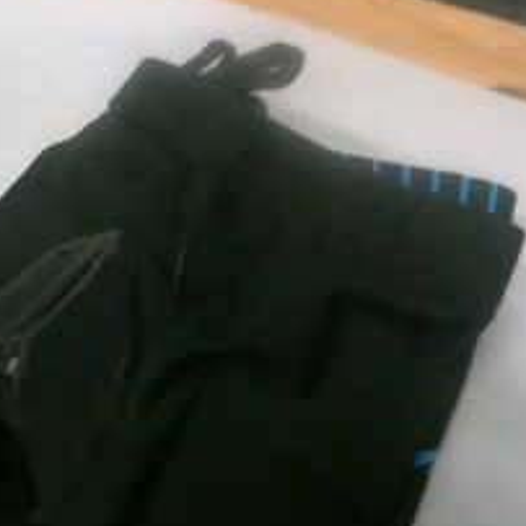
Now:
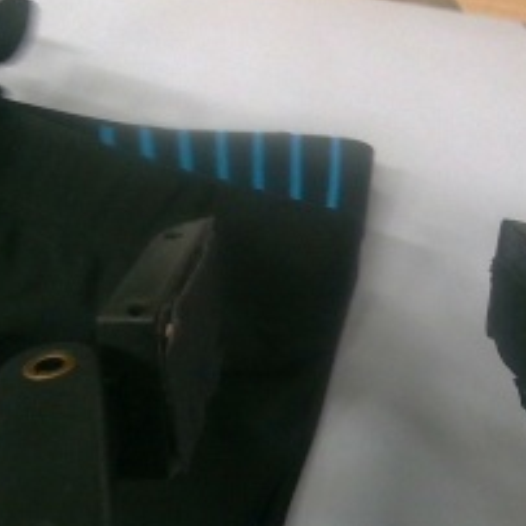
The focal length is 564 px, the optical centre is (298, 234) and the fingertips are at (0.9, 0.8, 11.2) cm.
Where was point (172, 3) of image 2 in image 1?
[344, 69]
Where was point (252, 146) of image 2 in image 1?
[431, 179]
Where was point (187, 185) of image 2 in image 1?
[405, 190]
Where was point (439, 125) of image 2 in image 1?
out of view
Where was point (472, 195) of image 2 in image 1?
out of view
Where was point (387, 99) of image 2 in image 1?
[515, 167]
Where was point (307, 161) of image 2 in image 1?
[471, 196]
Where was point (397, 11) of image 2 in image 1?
[520, 107]
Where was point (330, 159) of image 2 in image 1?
[489, 196]
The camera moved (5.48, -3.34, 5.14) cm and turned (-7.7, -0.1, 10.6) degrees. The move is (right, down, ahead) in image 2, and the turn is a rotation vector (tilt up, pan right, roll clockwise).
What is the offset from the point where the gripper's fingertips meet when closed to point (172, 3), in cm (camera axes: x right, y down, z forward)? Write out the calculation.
Same point in image 1: (344, 69)
Lens distortion: small
Without the rotation = (344, 69) rotated by (7.7, 0.1, -10.6) degrees = (307, -23)
Parallax in x = 307 - 172 = 135 px
Pixels from centre = 307 - 298 = 9 px
Depth = (focal length * move right - pixels from centre * move ahead) / parallax = (564 * 5.48 - 9 * 5.14) / 135 = (3090.72 - 46.26) / 135 = 3044.46 / 135 = 22.6 cm
Right of the camera = (x - centre x) * depth / focal length = (172 - 298) * 22.6 / 564 = -5.0 cm
Down from the camera = (y - centre y) * depth / focal length = (3 - 234) * 22.6 / 564 = -9.3 cm
Offset = (right, down, depth) - fingertips = (-5.0, -9.3, 22.6) - (0.9, 0.8, 11.2) = (-5.9, -10.1, 11.4) cm
Between the fingers? no
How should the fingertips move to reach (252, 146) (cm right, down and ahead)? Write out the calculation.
Same point in image 1: (431, 179)
Lens distortion: small
Without the rotation = (431, 179) rotated by (7.7, 0.1, -10.6) degrees = (416, 77)
Parallax in x = 416 - 252 = 164 px
Pixels from centre = 416 - 298 = 118 px
Depth = (focal length * move right - pixels from centre * move ahead) / parallax = (564 * 5.48 - 118 * 5.14) / 164 = (3090.72 - 606.52) / 164 = 2484.2 / 164 = 15.1 cm
Right of the camera = (x - centre x) * depth / focal length = (252 - 298) * 15.1 / 564 = -1.2 cm
Down from the camera = (y - centre y) * depth / focal length = (146 - 234) * 15.1 / 564 = -2.4 cm
Offset = (right, down, depth) - fingertips = (-1.2, -2.4, 15.1) - (0.9, 0.8, 11.2) = (-2.1, -3.2, 3.9) cm
Between the fingers? no
